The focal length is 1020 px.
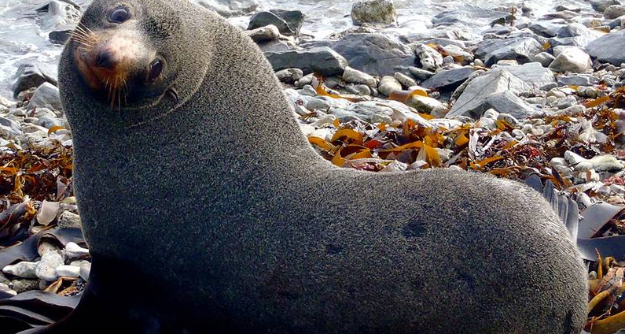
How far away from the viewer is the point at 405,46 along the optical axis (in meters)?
10.1

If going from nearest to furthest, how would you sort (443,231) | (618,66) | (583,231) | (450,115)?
1. (443,231)
2. (583,231)
3. (450,115)
4. (618,66)

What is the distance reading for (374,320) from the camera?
3375mm

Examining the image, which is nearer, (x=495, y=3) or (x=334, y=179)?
(x=334, y=179)

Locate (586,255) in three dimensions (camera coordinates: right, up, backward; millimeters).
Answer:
(1164, -377, -4398)

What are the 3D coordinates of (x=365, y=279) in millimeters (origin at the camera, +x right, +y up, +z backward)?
(174, -366, -3353)

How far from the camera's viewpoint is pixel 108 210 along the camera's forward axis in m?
3.71

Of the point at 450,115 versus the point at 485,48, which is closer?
the point at 450,115

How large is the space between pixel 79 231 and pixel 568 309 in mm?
2488

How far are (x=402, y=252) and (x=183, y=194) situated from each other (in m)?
0.83

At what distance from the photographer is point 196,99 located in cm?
376

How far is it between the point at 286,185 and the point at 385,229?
426 millimetres

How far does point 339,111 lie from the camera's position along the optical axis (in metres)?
7.97

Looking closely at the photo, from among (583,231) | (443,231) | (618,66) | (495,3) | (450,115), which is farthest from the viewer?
(495,3)

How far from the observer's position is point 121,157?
12.2ft

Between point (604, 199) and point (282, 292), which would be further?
point (604, 199)

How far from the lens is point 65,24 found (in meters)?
12.0

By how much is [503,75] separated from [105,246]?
17.4 feet

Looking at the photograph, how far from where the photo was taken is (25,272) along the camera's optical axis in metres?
4.60

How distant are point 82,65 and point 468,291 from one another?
4.98ft

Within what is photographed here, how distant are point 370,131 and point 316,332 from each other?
3.47 meters

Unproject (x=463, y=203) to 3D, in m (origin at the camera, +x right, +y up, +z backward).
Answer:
(0.50, -0.12, -3.39)

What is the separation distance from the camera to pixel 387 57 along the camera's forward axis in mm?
9635
